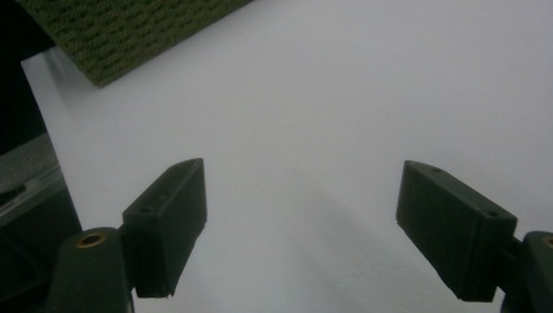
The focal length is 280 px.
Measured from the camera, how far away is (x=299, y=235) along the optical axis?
19.2 centimetres

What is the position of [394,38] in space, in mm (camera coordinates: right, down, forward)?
(127, -126, 302)

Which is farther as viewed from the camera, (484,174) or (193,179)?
(484,174)

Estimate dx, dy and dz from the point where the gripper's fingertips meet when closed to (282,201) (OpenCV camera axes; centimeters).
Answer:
(-0.4, 2.7, 9.8)

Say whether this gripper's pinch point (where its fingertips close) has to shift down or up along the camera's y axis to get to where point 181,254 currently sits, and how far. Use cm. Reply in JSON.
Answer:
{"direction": "down", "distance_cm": 2.1}

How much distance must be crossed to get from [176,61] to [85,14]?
0.104 meters

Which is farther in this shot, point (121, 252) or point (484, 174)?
point (484, 174)

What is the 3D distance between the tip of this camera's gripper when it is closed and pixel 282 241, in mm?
95

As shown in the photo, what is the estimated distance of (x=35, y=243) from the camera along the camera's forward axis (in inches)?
12.16

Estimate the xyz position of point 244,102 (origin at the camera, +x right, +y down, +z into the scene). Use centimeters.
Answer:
(-3.2, -5.5, 28.8)

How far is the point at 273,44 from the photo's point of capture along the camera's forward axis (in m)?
0.342

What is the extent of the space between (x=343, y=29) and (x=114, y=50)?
0.279 m

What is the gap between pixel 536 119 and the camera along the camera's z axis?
0.209m

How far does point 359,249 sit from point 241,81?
21.3 cm

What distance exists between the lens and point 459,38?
0.281m

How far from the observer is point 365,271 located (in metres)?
0.170

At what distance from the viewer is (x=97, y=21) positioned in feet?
1.050

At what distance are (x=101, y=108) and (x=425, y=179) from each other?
0.359 metres

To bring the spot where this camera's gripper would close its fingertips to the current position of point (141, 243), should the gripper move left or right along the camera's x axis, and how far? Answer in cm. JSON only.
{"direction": "left", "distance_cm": 4.1}

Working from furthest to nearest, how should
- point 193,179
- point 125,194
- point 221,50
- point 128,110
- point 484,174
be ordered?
1. point 221,50
2. point 128,110
3. point 125,194
4. point 484,174
5. point 193,179

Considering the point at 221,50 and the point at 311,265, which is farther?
the point at 221,50

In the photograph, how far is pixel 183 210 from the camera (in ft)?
0.265

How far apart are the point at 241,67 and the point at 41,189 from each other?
1260 millimetres

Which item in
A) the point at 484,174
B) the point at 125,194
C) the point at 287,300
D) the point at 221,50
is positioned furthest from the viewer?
the point at 221,50

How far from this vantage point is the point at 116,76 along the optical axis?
1.186 ft

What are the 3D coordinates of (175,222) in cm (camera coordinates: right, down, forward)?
(-2.7, 1.8, 7.5)

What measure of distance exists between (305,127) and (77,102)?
0.964 feet
